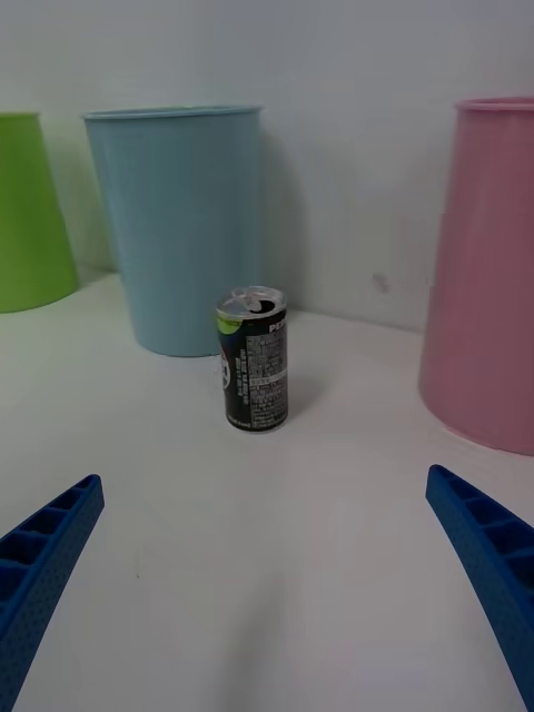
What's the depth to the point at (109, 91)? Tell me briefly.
Approximately 518 millimeters.
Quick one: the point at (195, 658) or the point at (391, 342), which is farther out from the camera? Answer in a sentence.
The point at (391, 342) is the more distant one.
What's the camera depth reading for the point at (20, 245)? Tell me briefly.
Somewhere near 532 millimeters.
